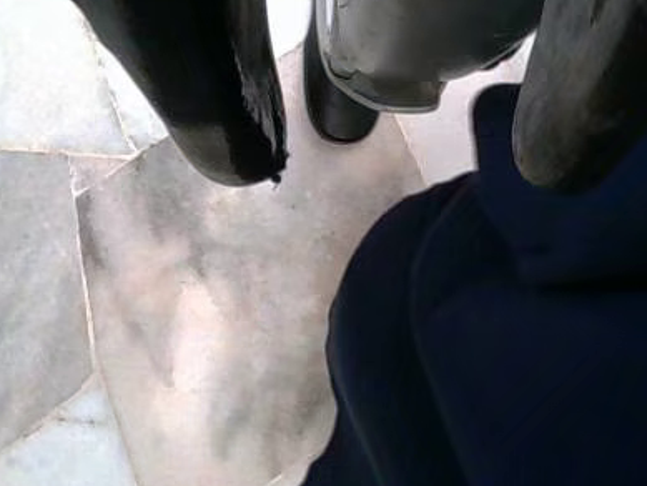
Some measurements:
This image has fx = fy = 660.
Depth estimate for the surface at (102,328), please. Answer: 24.2 inches
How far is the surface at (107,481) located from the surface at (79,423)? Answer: 2.4 inches
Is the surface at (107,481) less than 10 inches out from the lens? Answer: no
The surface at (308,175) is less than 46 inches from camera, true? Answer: yes
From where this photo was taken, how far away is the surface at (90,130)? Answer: 23.7 inches
